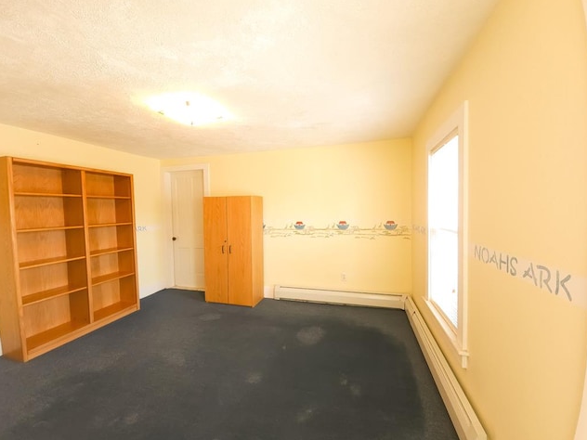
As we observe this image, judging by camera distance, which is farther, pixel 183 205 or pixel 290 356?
pixel 183 205

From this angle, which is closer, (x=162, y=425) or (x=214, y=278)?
(x=162, y=425)

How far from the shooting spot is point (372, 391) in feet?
6.54

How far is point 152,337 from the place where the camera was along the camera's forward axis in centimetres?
292

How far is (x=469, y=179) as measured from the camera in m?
1.53

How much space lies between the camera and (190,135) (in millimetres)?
3151

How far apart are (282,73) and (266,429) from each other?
2.49m

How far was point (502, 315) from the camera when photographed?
121 cm

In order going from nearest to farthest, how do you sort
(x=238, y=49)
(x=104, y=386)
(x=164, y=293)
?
(x=238, y=49) < (x=104, y=386) < (x=164, y=293)

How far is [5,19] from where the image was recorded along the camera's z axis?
1.22 m

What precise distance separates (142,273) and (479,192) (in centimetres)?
481

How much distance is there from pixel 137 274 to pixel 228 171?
2190mm

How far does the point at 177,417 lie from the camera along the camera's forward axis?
5.84 feet

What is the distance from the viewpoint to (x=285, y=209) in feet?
13.3

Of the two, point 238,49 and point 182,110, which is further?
point 182,110

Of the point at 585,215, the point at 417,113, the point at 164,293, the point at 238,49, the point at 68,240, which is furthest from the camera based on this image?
the point at 164,293

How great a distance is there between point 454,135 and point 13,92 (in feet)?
11.5

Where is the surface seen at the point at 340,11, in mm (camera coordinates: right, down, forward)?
(234, -1043, 1210)

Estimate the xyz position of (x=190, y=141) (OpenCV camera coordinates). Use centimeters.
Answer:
(-146, -112, 345)

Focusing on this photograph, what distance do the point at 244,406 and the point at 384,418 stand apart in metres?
1.03

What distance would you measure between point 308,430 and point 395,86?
2637 millimetres

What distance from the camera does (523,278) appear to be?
1.04 metres

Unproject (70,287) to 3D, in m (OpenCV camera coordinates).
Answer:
(-2.86, 0.86, 3.12)
